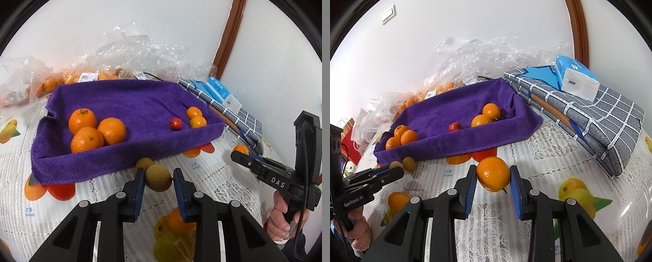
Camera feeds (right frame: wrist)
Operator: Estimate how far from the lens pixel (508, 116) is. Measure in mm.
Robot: Around 216 millimeters.
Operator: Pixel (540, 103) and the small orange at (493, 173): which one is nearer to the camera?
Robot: It looks like the small orange at (493, 173) is nearer.
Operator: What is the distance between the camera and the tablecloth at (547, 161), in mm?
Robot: The camera is 150 millimeters from the tablecloth at (547, 161).
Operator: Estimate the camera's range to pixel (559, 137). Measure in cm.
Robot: It's roughly 17.2 centimeters from the lens.
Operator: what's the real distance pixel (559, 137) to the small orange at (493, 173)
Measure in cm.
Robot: About 12.7 centimeters, straight-line.
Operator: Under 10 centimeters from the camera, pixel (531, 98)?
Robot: No
